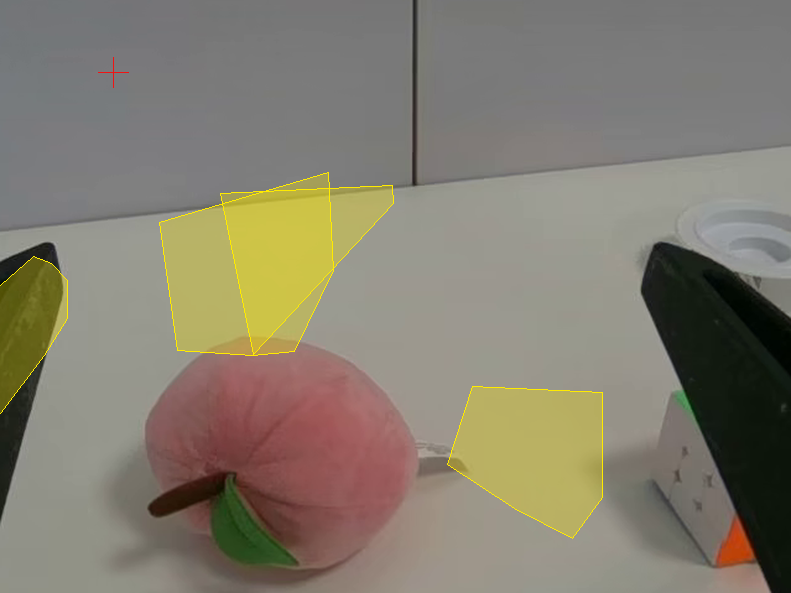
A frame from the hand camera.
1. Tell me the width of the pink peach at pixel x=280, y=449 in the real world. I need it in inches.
4.3 inches
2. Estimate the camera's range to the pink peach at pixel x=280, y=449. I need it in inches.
12.8 inches
